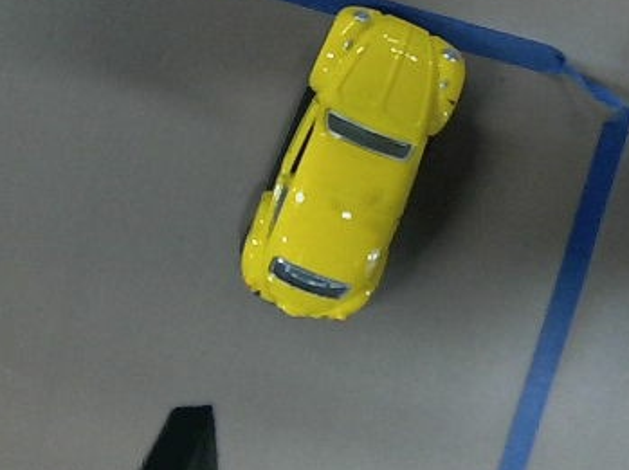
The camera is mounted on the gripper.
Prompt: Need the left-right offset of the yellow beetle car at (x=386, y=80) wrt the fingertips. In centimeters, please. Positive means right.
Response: -1.5

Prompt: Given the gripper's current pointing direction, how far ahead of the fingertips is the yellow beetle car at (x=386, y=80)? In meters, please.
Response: 0.110

